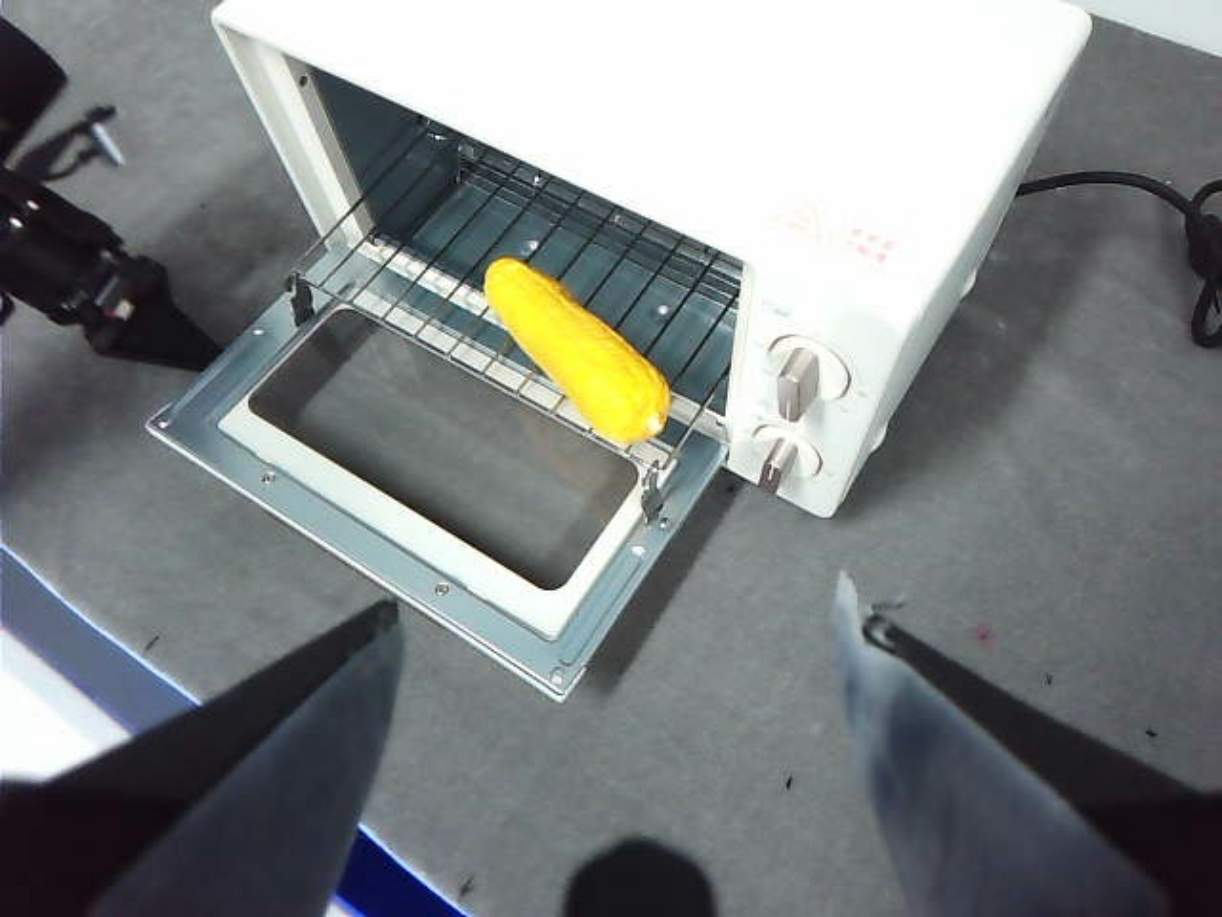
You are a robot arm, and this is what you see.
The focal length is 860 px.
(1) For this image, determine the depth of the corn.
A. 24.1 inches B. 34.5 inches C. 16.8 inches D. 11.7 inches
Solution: C.
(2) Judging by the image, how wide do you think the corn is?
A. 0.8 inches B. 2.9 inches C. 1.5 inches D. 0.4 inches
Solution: C.
